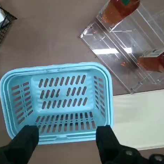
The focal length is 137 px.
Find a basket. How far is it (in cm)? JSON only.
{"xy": [56, 70], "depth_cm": 38.4}
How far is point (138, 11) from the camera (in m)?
0.51
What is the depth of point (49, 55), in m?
0.54
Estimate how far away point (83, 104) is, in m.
0.58
